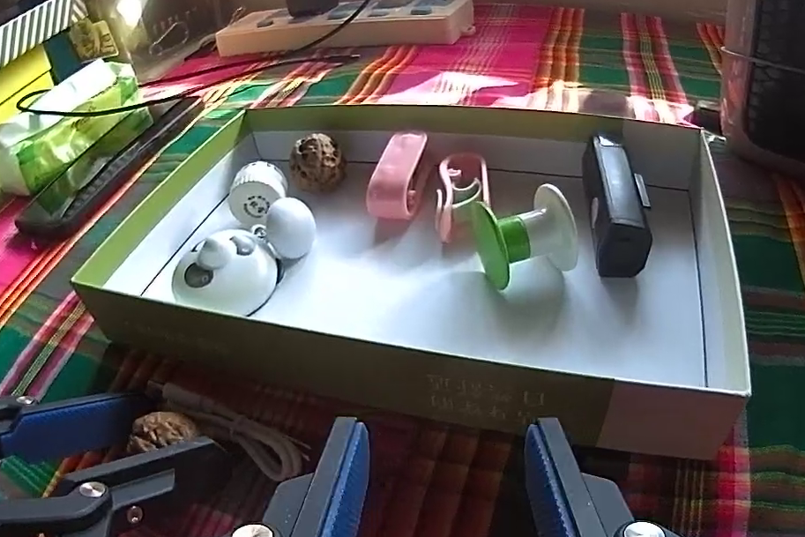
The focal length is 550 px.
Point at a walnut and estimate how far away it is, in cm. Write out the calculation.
Location: (315, 165)
Opposite edges: (289, 163), (345, 163)
Span in the image = 345 - 289 = 56 px
Real span: about 2.7 cm
Depth = focal length * real span / span in the image = 550 * 2.7 / 56 = 26.5 cm
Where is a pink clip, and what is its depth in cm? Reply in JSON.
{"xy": [398, 176], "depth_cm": 22.9}
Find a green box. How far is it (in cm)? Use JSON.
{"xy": [389, 320], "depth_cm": 20.1}
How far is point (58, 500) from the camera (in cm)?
9.7
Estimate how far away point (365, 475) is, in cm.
11.3
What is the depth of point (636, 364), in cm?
17.4
